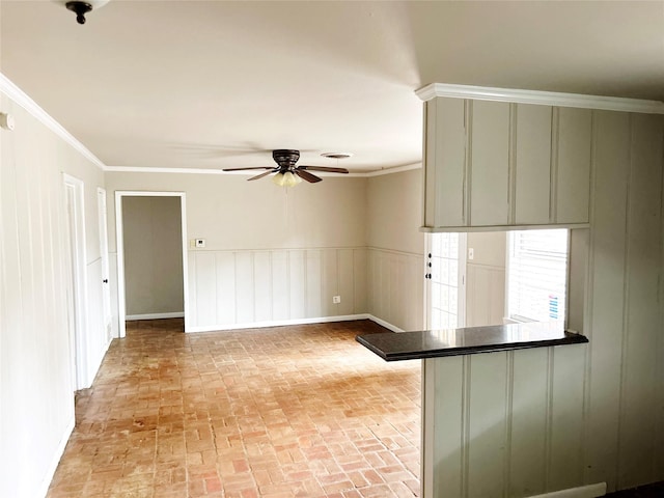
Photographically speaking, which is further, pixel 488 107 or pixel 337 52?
pixel 488 107

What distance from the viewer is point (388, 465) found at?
3.37 m

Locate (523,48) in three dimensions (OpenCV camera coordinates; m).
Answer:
(0.75, -0.79, 1.95)

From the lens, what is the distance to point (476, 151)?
2.59 metres

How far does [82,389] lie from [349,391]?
259cm

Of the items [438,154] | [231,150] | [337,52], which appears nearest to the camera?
[337,52]

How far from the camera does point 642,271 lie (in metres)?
2.96

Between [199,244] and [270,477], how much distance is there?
4522 millimetres

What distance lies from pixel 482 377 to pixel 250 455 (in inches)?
70.2

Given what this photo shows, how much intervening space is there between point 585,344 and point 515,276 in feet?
5.39

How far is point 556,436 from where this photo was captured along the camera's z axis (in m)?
2.87

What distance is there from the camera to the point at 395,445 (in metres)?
3.66

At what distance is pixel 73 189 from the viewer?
463cm

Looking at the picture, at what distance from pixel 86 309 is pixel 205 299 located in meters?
2.43

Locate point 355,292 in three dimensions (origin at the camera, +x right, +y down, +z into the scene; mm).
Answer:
(378, 697, 8008)

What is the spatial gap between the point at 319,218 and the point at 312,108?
184 inches

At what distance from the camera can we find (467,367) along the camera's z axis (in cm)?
268

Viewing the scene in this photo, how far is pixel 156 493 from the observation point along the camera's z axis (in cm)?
303

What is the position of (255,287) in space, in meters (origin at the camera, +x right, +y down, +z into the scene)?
(-1.15, 0.59, 7.46)

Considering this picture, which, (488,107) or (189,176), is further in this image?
(189,176)

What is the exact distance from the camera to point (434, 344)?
8.64ft

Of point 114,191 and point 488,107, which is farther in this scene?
point 114,191

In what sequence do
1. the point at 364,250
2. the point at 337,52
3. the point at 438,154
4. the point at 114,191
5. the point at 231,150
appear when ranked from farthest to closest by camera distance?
the point at 364,250
the point at 114,191
the point at 231,150
the point at 438,154
the point at 337,52
